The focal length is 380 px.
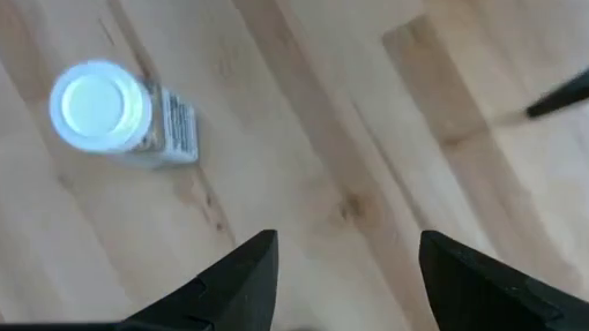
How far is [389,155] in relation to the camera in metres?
0.290

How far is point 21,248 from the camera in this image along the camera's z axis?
29.0cm

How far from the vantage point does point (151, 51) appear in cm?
29.9

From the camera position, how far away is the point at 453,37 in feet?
0.969

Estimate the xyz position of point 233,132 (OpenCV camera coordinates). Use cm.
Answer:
(-4.6, -2.6, 29.3)

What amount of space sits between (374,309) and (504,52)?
0.754 ft

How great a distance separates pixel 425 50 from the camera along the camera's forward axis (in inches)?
11.62

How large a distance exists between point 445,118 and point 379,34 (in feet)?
0.278

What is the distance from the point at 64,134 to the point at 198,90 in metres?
0.124

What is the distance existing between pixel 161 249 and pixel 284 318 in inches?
4.27

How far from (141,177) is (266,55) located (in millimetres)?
134

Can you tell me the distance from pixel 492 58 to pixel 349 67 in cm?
11.6

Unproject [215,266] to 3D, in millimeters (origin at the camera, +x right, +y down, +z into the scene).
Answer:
(-17, 22, 79)

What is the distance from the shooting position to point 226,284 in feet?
0.230

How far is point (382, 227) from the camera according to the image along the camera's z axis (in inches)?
11.30

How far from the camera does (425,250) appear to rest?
0.098 m

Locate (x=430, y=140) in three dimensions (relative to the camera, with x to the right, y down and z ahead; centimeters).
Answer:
(10.7, -2.0, 29.1)

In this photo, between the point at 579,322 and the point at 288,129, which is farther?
the point at 288,129

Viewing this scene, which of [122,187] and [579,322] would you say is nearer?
[579,322]

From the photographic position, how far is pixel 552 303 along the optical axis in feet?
0.196
